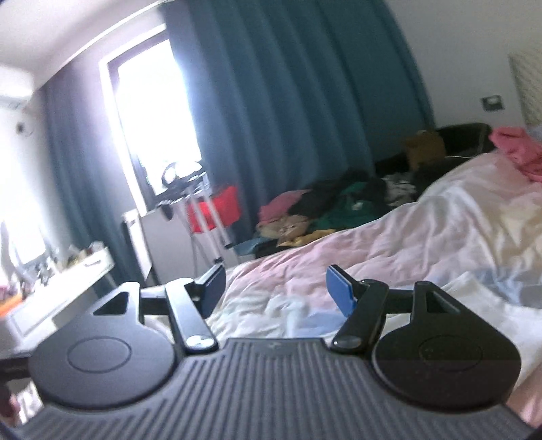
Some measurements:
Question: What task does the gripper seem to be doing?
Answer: It seems to be tidying or making a bed.

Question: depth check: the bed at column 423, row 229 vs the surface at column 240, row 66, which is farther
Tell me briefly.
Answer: The surface at column 240, row 66 lies farther out.

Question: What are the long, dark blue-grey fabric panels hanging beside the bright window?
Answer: Curtains

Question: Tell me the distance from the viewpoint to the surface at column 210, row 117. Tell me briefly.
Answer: I'd say 1.68 m.

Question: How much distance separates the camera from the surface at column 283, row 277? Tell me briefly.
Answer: I'd say 0.61 m.

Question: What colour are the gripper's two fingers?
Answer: Black

